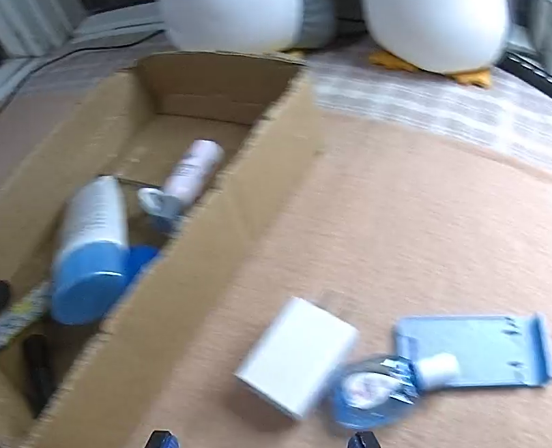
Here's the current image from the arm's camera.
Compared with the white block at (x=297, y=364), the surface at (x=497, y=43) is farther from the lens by 0.112 m.
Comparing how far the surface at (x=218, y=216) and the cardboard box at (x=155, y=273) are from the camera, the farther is the surface at (x=218, y=216).
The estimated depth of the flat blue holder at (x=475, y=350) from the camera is 0.179 m.
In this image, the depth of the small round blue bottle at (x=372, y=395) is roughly 0.164 m.
